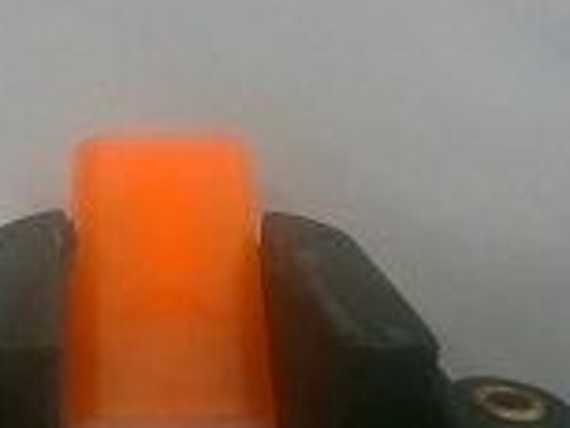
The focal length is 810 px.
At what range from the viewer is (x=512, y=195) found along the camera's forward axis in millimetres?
134

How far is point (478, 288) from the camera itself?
4.87 inches

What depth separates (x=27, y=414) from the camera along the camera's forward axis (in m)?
0.069

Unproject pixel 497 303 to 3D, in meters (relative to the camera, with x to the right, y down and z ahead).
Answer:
(0.029, 0.013, 0.123)

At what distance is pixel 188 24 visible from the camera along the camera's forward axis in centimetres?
14.2

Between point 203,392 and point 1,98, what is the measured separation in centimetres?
7.0

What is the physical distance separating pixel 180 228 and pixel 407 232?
48 mm

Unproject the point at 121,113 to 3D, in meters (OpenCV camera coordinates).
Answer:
(-0.026, -0.016, 0.128)

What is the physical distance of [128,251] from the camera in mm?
85

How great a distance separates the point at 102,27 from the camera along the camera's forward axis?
0.451 ft

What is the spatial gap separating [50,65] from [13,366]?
0.245 ft

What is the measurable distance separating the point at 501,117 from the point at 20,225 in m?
0.083

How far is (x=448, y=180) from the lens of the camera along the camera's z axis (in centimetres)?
13.4

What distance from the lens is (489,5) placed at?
157 millimetres

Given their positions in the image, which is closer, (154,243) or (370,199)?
(154,243)

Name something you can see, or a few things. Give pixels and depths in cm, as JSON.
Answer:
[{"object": "orange highlighter", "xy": [165, 385], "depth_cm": 7.8}]

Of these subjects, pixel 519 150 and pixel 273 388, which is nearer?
pixel 273 388
